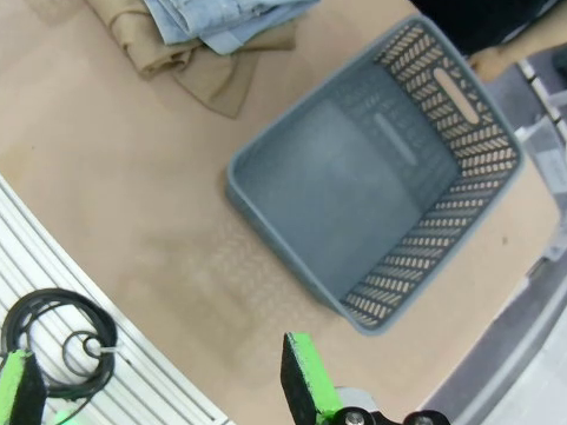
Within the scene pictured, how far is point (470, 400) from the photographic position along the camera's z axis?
62.18 inches

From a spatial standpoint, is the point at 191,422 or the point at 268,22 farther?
the point at 191,422

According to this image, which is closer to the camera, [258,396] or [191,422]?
[258,396]

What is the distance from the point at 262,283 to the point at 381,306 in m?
0.149

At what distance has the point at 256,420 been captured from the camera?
0.497 metres

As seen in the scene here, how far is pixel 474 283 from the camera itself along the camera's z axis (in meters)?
0.583

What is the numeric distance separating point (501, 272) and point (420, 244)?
192mm

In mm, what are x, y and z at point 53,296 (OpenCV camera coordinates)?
(-346, 122, 568)

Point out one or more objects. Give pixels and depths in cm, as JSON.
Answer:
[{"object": "basket", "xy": [437, 130], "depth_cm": 57.7}]

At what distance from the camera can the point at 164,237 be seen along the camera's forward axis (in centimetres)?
48.9

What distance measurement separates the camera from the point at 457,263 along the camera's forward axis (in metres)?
0.579

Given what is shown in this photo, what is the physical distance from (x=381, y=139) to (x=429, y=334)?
27.9 centimetres

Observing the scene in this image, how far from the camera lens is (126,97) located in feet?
1.607

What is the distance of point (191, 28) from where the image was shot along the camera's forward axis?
434 millimetres

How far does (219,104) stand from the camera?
20.14 inches

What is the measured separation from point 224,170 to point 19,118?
0.274 m

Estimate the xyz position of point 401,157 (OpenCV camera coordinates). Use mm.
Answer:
(162, -77, 567)

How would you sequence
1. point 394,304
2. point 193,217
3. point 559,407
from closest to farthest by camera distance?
point 394,304 → point 193,217 → point 559,407
